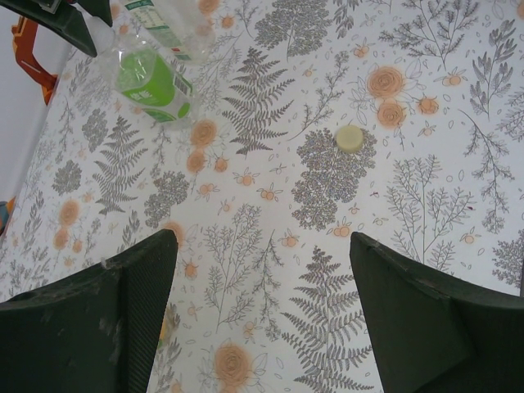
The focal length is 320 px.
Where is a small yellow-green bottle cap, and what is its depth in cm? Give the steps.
Location: (350, 135)
Edges: (336, 139), (363, 139)
Size in pixels = 363 - 336 = 27 px
Actual size ≈ 2.9 cm
Depth = focal length * actual size / size in pixels = 320 * 2.9 / 27 = 34.4 cm
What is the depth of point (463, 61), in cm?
34.4
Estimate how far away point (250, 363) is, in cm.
35.1
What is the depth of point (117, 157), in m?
0.485
